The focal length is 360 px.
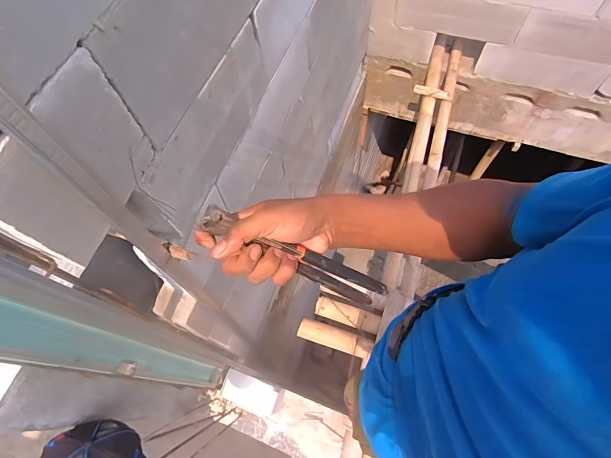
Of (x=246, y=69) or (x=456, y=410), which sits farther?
(x=246, y=69)

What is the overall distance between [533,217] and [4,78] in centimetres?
52.1

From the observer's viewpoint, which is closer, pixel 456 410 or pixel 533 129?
pixel 456 410

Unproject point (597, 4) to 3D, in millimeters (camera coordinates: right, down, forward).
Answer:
(1278, -986, 1588)

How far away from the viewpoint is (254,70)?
0.839 meters

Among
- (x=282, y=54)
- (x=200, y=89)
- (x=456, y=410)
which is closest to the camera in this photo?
(x=456, y=410)

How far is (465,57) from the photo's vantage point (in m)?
2.257

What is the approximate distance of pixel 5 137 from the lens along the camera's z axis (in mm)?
362

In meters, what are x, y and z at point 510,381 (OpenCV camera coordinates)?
(0.145, 0.108, 0.257)

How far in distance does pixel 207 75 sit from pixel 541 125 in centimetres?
236.0

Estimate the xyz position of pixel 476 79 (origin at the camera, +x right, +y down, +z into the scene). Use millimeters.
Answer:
(1017, -890, 2154)

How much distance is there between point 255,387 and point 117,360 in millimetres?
973

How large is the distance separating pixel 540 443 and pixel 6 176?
0.502m

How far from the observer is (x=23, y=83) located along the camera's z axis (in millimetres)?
356

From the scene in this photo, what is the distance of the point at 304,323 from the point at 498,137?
2013 mm

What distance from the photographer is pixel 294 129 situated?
4.365 ft

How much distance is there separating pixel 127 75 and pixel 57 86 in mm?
103

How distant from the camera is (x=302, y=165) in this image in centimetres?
155.0

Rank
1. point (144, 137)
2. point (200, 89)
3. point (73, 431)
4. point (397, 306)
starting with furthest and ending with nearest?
point (397, 306) → point (73, 431) → point (200, 89) → point (144, 137)

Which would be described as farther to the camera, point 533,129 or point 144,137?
point 533,129

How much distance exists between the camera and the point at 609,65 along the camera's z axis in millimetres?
1789

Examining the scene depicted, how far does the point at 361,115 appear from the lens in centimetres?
282.3

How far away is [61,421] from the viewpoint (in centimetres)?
74.2
